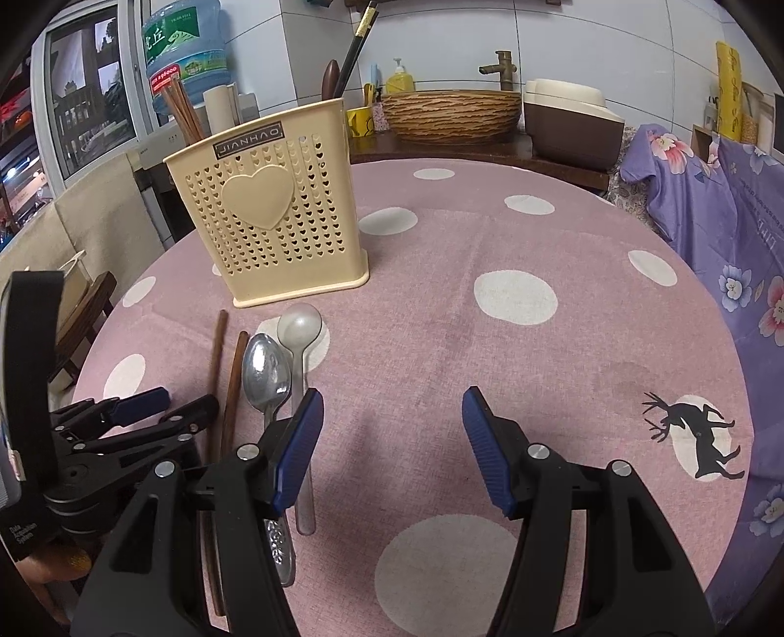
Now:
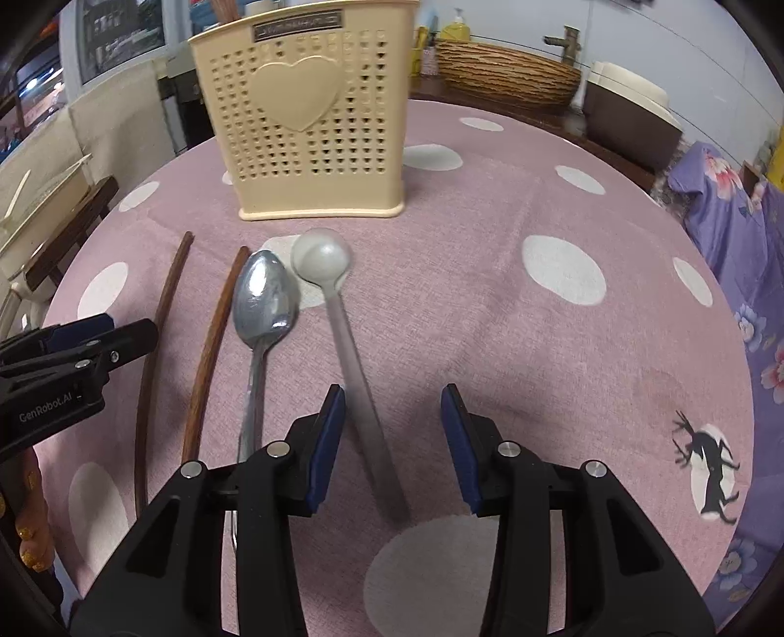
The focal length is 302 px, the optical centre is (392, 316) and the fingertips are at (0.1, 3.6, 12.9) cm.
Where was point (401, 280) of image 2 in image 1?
[373, 340]
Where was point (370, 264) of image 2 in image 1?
[347, 330]
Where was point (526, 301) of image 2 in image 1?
[480, 334]
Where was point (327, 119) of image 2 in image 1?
[289, 216]
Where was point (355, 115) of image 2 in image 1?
[311, 208]
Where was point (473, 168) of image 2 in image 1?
[427, 223]
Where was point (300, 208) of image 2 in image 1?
[282, 291]
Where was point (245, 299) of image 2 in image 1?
[251, 374]
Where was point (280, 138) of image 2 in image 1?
[255, 237]
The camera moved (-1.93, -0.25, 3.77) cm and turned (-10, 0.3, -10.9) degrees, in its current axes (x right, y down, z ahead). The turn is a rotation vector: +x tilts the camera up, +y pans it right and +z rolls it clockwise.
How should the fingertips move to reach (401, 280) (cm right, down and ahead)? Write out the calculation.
Same point in image 1: (373, 340)
Lens distortion: small
With the camera's turn undone = (373, 340) rotated by (10, -0.3, 10.9) degrees = (372, 283)
Parallax in x = 372 - 401 = -29 px
Pixels from centre = 372 - 392 = -20 px
Depth = (focal length * move right - pixels from centre * move ahead) / parallax = (302 * (-1.93) - (-20) * 3.77) / (-29) = (-582.86 - (-75.4)) / (-29) = -507.46 / (-29) = 17.5 cm
Right of the camera = (x - centre x) * depth / focal length = (401 - 392) * 17.5 / 302 = 0.5 cm
Down from the camera = (y - centre y) * depth / focal length = (280 - 316) * 17.5 / 302 = -2.1 cm
Offset = (right, down, depth) - fingertips = (0.5, -2.1, 17.5) - (0.1, 3.6, 12.9) = (0.4, -5.7, 4.6) cm
Between the fingers? no
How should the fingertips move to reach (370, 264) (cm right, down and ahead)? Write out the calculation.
Same point in image 1: (347, 330)
Lens distortion: small
With the camera's turn undone = (347, 330) rotated by (10, -0.3, 10.9) degrees = (348, 268)
Parallax in x = 348 - 370 = -22 px
Pixels from centre = 348 - 392 = -44 px
Depth = (focal length * move right - pixels from centre * move ahead) / parallax = (302 * (-1.93) - (-44) * 3.77) / (-22) = (-582.86 - (-165.88)) / (-22) = -416.98 / (-22) = 19.0 cm
Right of the camera = (x - centre x) * depth / focal length = (370 - 392) * 19.0 / 302 = -1.4 cm
Down from the camera = (y - centre y) * depth / focal length = (264 - 316) * 19.0 / 302 = -3.3 cm
Offset = (right, down, depth) - fingertips = (-1.4, -3.3, 19.0) - (0.1, 3.6, 12.9) = (-1.5, -6.9, 6.1) cm
Between the fingers? no
